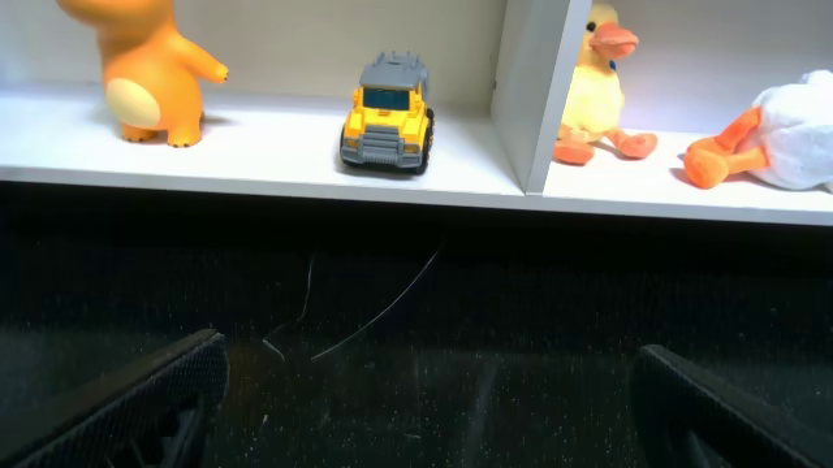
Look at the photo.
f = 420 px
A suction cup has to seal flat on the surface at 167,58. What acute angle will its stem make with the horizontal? ~9 degrees.
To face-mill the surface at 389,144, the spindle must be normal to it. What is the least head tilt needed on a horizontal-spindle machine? ~12 degrees.
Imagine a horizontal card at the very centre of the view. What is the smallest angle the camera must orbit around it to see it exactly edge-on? ~34 degrees.
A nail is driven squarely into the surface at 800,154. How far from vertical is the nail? ~86 degrees.
